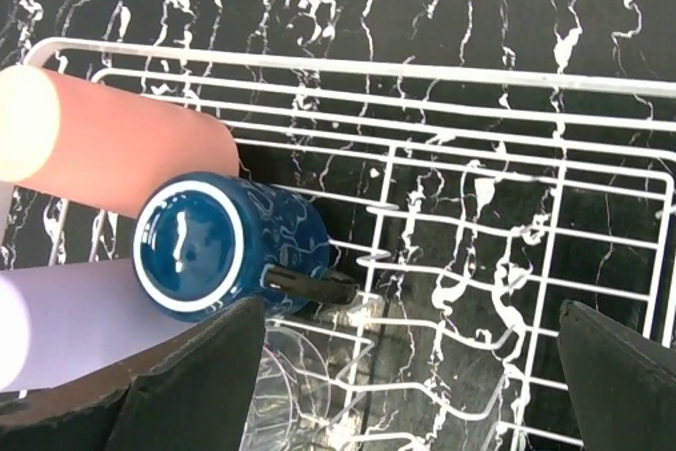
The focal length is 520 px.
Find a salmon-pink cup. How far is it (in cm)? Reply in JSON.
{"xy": [63, 135], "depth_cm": 25.5}
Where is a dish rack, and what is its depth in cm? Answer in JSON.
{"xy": [483, 198], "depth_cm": 35.2}
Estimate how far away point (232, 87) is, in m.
0.41
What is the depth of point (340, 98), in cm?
38.4
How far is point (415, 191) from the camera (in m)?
0.36
